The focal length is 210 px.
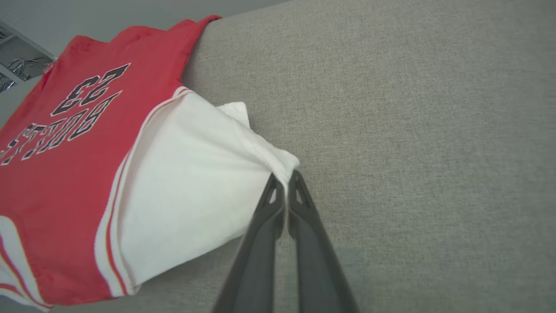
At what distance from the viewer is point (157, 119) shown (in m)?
0.157

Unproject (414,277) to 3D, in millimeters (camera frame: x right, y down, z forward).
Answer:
(88, 78, 133)

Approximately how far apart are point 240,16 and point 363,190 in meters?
0.273

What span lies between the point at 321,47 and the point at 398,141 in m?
0.124

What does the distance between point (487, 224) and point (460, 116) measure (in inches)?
3.22

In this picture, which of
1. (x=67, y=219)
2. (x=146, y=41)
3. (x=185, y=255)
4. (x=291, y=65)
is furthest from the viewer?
(x=146, y=41)

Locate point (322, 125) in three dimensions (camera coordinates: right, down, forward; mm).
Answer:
(38, -26, 182)

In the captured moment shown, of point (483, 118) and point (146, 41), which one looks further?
point (146, 41)

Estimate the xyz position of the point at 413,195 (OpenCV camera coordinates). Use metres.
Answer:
(0.096, 0.028, 0.149)

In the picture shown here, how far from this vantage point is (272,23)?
0.253 meters

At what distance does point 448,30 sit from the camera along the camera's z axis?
197 millimetres

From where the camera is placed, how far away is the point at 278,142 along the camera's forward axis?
183mm

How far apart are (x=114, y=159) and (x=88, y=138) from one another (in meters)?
0.060

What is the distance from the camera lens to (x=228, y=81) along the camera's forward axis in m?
0.225

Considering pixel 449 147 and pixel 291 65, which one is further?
pixel 291 65

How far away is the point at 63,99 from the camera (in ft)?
0.871

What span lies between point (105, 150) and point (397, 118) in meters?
0.239

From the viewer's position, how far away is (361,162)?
16.4cm

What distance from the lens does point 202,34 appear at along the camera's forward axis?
0.276 m

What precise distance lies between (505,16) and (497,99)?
0.109 metres

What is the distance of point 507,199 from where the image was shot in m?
0.137

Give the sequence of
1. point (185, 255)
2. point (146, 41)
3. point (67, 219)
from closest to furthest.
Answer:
1. point (185, 255)
2. point (67, 219)
3. point (146, 41)

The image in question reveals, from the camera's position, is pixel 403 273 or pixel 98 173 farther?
pixel 98 173
